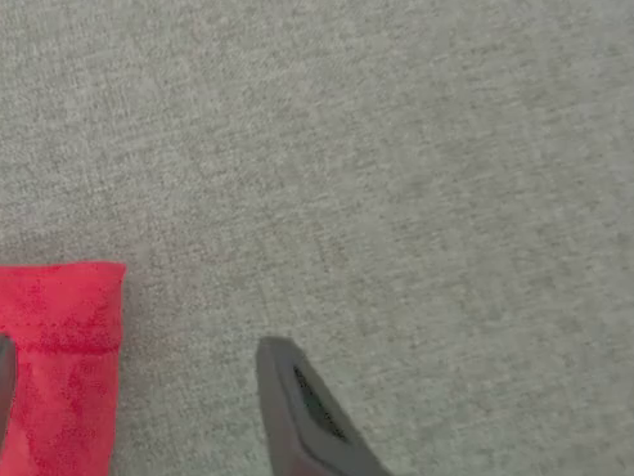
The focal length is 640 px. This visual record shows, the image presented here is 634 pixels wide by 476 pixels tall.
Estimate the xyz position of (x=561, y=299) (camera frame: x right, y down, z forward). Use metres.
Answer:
(0.050, 0.013, 0.152)

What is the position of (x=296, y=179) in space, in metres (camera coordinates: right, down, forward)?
(-0.005, -0.013, 0.148)

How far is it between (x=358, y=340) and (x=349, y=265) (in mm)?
16

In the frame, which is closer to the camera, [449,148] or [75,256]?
[75,256]

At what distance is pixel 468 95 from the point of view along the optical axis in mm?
165

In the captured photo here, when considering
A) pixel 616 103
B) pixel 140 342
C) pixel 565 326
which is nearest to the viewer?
pixel 140 342

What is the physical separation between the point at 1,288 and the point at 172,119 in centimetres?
5.6

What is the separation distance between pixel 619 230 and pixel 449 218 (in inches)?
1.45

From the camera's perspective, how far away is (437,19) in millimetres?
170

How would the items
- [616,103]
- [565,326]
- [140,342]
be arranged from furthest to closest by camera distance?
[616,103]
[565,326]
[140,342]

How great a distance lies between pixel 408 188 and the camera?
15.3 cm

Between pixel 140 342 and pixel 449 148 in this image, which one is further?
pixel 449 148

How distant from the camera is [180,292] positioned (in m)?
0.134

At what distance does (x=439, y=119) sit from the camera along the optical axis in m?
0.161

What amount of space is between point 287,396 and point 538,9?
0.127 meters

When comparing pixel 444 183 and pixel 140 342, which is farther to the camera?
pixel 444 183

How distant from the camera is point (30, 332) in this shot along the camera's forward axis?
122 mm

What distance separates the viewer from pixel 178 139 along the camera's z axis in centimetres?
14.6

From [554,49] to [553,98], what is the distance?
0.045 ft

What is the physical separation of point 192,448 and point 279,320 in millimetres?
32

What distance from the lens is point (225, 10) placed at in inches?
6.32

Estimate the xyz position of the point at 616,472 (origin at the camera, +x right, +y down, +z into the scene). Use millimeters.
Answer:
(58, 47, 143)

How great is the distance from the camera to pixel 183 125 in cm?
14.8
